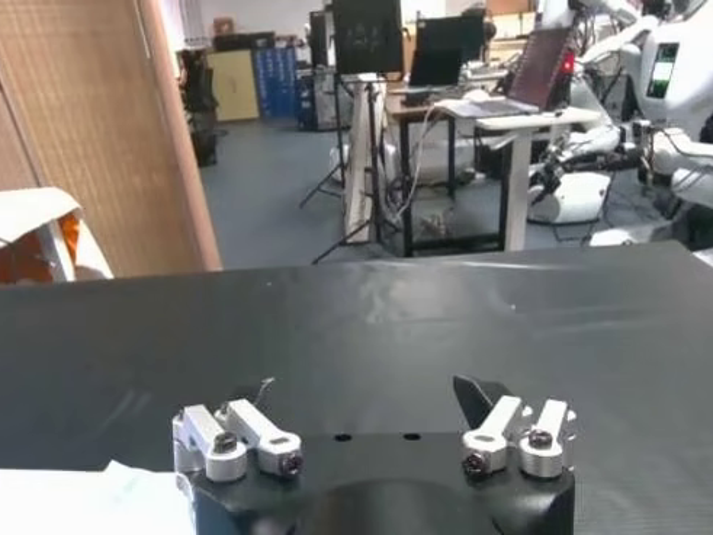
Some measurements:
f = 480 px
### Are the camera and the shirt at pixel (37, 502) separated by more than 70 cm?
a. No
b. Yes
a

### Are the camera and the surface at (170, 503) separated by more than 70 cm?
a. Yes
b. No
b

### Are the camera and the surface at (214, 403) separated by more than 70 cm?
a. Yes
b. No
b

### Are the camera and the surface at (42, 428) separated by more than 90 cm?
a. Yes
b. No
b

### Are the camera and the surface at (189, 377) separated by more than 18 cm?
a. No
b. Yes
b

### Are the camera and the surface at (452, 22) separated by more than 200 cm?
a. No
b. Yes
b

